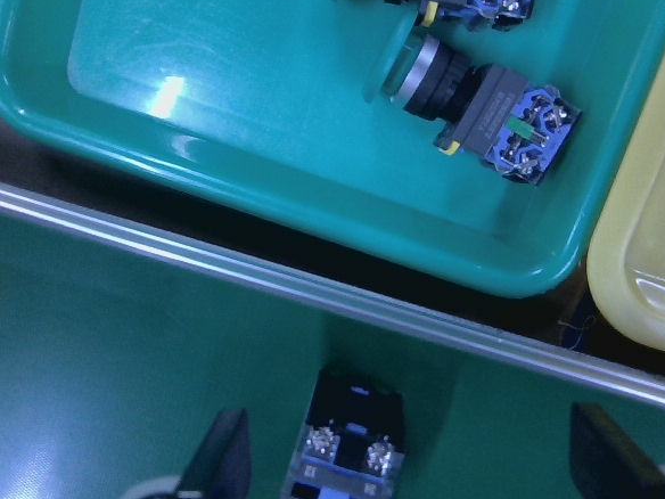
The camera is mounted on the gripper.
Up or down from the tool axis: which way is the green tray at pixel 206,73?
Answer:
up
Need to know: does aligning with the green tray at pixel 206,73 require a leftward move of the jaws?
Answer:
yep
